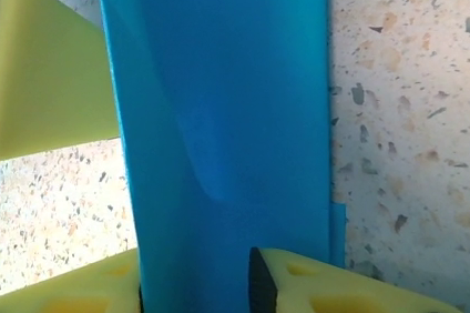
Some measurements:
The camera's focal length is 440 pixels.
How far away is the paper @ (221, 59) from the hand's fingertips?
Approx. 59 millimetres

